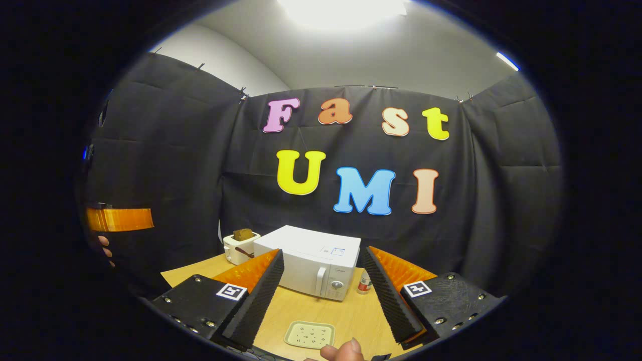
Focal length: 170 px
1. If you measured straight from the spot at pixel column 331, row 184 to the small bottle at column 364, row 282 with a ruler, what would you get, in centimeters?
Just about 63.8 centimetres.
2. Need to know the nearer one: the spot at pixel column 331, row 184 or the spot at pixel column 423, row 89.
It looks like the spot at pixel column 331, row 184 is nearer.
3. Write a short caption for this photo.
Gripper facing a white microwave
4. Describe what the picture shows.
A fisheye view shows a two-fingered gripper over a wooden table with a white microwave, in front of black curtains with colourful letters spelling "Fast UMI".
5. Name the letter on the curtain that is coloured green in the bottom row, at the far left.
It's a U, but it's yellow
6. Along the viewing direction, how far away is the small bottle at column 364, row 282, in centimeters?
About 52.2 centimetres.
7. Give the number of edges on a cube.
12 edges
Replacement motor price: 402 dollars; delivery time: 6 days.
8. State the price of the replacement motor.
The replacement motor costs 402 dollars.
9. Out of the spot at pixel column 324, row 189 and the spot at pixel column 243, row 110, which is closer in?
The spot at pixel column 324, row 189 is the nearer one.
